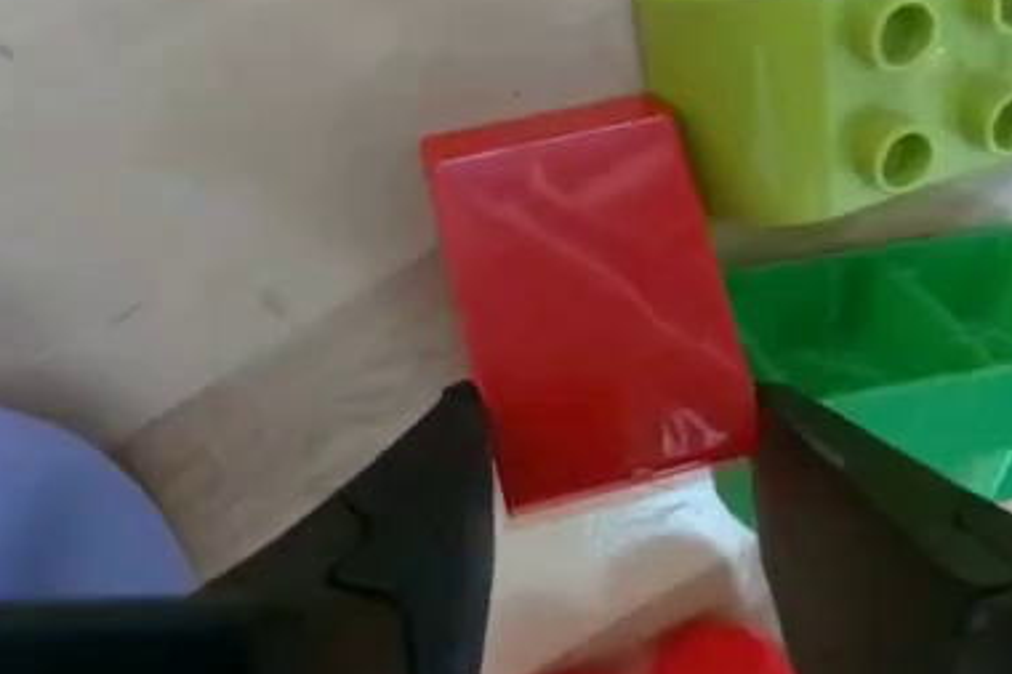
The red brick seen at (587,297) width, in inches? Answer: Around 1.2 inches
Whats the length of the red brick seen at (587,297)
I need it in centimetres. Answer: Around 4.5 centimetres
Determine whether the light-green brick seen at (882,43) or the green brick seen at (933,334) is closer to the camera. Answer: The light-green brick
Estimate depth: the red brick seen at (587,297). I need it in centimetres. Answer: Around 10.0 centimetres
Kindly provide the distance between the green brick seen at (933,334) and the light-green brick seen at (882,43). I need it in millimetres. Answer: Around 46 millimetres
